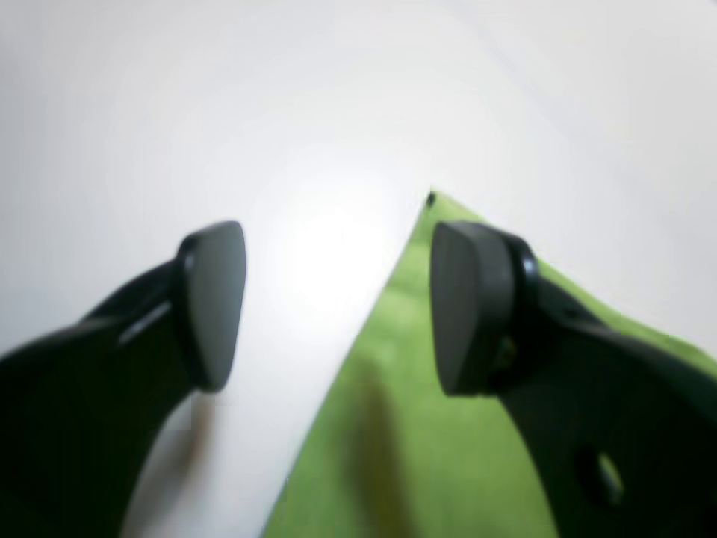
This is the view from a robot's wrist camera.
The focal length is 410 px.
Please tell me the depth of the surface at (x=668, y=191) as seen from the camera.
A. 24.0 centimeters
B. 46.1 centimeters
A. 24.0 centimeters

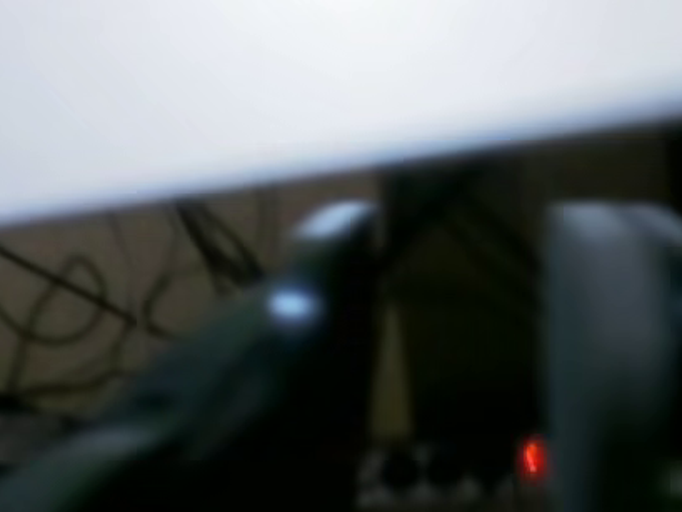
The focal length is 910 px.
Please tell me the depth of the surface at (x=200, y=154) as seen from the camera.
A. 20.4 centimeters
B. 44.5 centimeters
A. 20.4 centimeters

